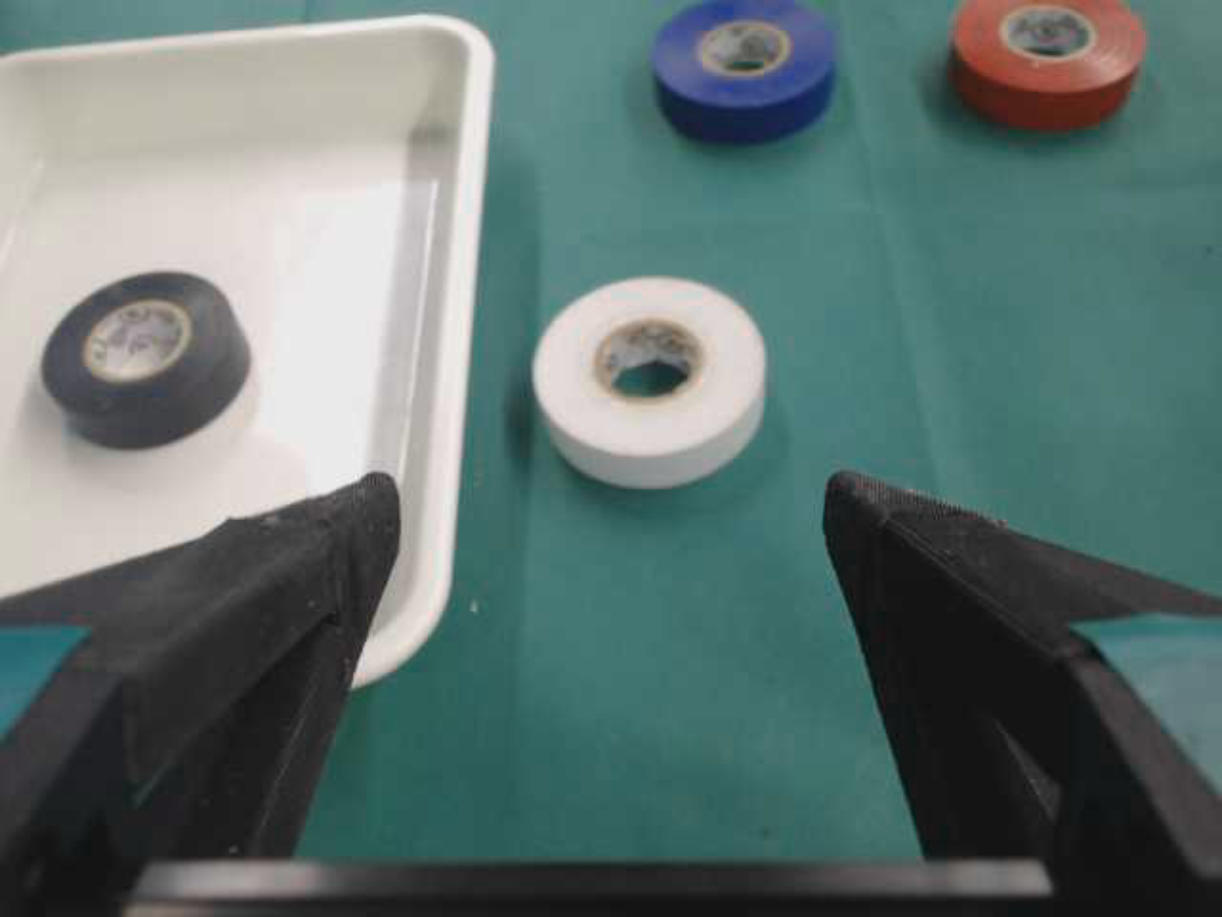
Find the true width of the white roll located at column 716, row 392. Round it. 3 in
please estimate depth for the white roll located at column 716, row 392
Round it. 15 in
